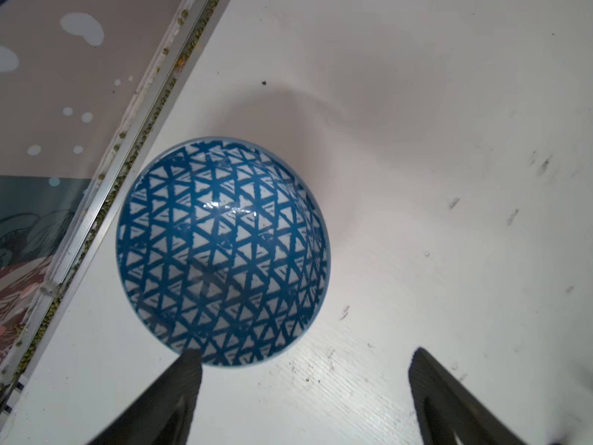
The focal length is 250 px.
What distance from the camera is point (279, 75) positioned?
0.173 m

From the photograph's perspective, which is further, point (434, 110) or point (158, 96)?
point (158, 96)

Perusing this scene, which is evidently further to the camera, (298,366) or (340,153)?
(298,366)

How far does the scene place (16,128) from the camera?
6.78 inches

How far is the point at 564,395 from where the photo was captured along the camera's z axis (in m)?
0.180

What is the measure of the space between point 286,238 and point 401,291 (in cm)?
9.3

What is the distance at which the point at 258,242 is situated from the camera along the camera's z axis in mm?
179

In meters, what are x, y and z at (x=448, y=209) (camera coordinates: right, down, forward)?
(0.107, -0.009, 0.172)

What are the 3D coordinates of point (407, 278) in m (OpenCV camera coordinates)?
(0.082, 0.038, 0.182)

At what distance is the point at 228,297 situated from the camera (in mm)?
174

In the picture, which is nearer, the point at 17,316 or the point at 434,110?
the point at 434,110

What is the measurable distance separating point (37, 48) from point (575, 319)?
392mm

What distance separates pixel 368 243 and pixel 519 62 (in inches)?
5.76

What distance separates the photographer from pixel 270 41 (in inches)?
6.74

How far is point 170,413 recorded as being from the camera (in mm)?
77

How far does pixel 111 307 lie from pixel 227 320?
0.391 feet

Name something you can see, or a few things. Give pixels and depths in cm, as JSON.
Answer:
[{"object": "aluminium wall rail", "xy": [110, 184], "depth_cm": 25.0}]

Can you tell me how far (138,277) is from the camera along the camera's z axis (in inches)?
5.83
